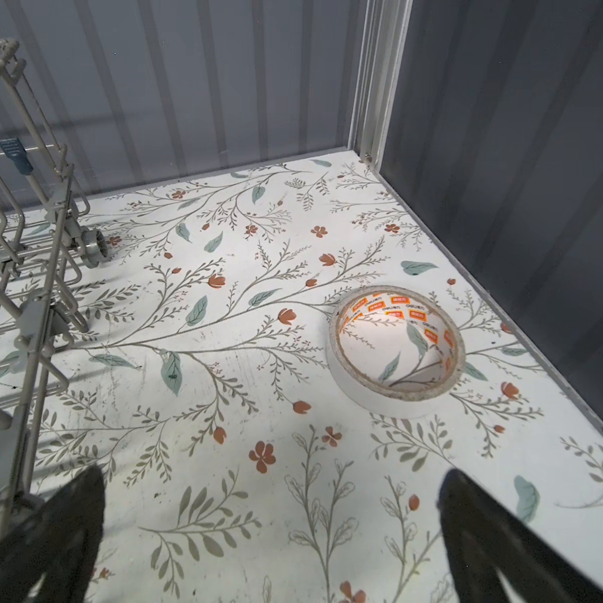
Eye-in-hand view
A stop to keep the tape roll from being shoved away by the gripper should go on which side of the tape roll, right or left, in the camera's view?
right
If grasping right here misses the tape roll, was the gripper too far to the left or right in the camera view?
left
